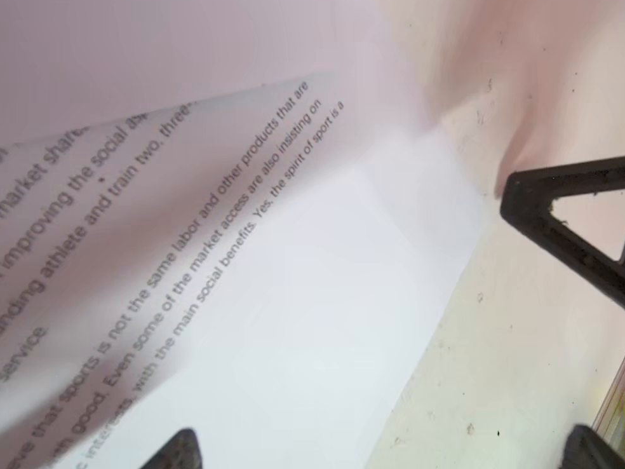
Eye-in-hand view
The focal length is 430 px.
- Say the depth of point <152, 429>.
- about 0.118 m
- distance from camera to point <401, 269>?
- about 0.163 m
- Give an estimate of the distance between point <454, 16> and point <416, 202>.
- about 0.070 m
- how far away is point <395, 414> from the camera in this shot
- about 0.179 m
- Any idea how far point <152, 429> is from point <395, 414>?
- about 0.099 m
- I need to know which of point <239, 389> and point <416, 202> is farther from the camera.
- point <416, 202>
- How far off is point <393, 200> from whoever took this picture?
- about 0.154 m
